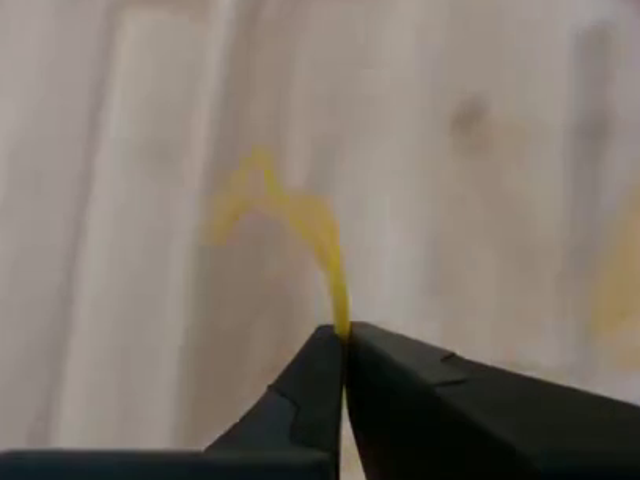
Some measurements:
**What distance separates point x=389, y=233 from the camera?**
9.1 inches

**What depth does the camera see point x=115, y=345 at?**
8.5 inches

**Who's closer to the camera, point x=423, y=394 or point x=87, y=247?**
point x=423, y=394

**How much is the distance from point x=115, y=345 to point x=532, y=354?**
7.2 inches

**Point x=84, y=323 — depth?**
8.5 inches

**Let me know the depth of point x=532, y=354.**
9.0 inches

**What's the camera depth reading for point x=376, y=227?**
9.2 inches

